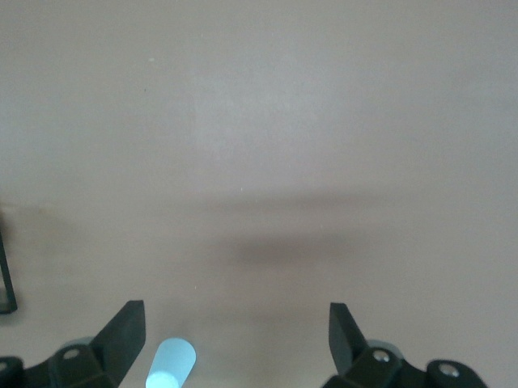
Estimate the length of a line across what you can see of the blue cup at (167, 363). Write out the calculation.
Real span ≈ 7.1 cm
Opposite edges: (153, 359), (190, 371)
Apparent span = √((190 − 153)² + (371 − 359)²) = 39 px
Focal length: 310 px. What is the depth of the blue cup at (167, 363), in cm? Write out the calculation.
Depth = focal length × real span / apparent span = 310 × 7.1 / 39 = 56.4 cm
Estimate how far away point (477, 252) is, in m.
0.55
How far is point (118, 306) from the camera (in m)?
0.59
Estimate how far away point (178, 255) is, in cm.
56.9
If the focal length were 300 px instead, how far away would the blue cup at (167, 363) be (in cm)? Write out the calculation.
Depth = focal length × real span / apparent span = 300 × 7.1 / 39 = 54.6 cm
